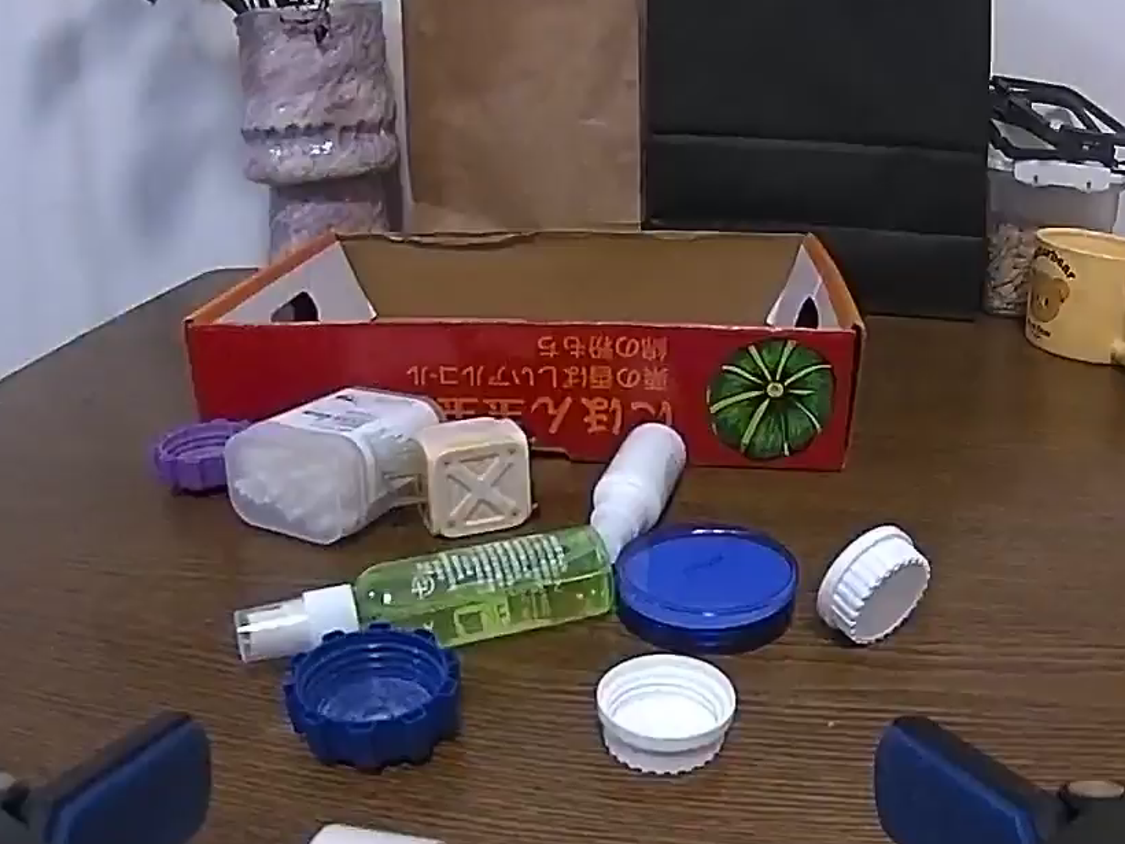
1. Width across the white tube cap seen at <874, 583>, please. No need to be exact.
about 4 centimeters
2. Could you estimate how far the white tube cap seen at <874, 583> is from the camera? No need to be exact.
about 33 centimeters
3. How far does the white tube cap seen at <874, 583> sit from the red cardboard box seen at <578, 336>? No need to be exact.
about 19 centimeters
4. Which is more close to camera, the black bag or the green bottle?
the green bottle
